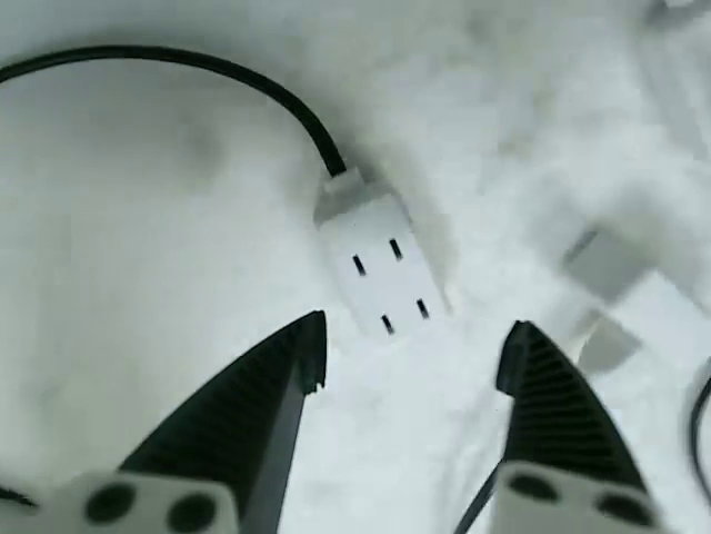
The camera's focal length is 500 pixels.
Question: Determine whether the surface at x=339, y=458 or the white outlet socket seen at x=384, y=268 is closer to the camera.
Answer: The white outlet socket seen at x=384, y=268, by the look of it.

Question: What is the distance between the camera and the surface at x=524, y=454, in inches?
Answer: Around 3.3 inches.

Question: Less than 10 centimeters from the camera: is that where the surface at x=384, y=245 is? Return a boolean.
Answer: False

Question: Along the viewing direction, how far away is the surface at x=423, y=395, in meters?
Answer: I'd say 0.189 meters.

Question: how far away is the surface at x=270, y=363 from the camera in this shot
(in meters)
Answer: It's 0.112 meters away.

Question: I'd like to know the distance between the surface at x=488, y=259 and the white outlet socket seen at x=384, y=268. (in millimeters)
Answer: It's about 38 millimeters.

